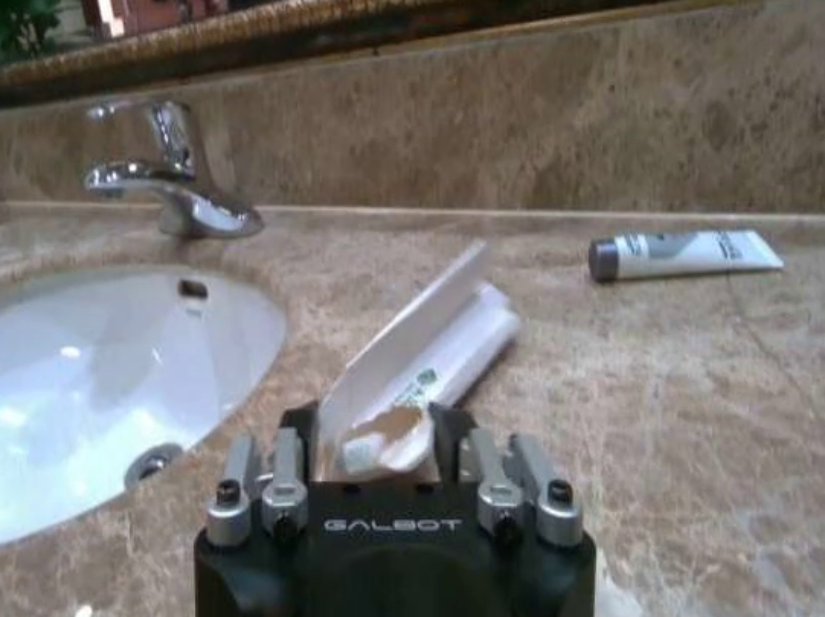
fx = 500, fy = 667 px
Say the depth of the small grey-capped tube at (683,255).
32.9 centimetres

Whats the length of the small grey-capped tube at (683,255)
11.7 centimetres

